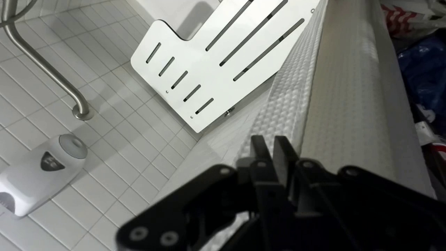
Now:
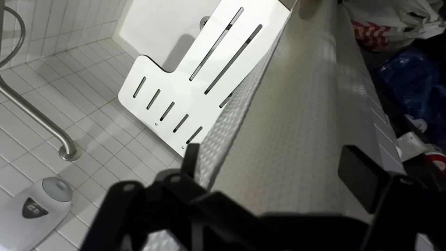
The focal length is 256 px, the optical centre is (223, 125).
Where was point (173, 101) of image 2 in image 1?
[187, 71]
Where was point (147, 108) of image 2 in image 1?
[159, 75]
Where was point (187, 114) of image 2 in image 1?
[199, 84]
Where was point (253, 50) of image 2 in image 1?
[274, 26]
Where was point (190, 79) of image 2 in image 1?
[206, 49]
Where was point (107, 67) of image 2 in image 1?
[120, 29]
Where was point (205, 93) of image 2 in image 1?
[220, 65]
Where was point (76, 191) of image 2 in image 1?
[88, 149]
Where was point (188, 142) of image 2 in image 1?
[197, 112]
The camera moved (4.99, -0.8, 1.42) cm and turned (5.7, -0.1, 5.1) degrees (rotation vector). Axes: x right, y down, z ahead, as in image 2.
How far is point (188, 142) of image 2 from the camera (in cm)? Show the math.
In image 1: (197, 112)
Lens distortion: small
With the camera's turn undone = (197, 112) rotated by (-5.7, 0.1, -5.1) degrees = (198, 140)
Disparity in x = 198 − 188 = 10 px
Pixels from centre = 198 − 223 = -25 px
Depth = (focal length × move right − pixels from centre × move ahead) / disparity = (256 × 4.99 − (-25) × 1.42) / 10 = (1277.44 − (-35.5)) / 10 = 1312.94 / 10 = 131.3 cm
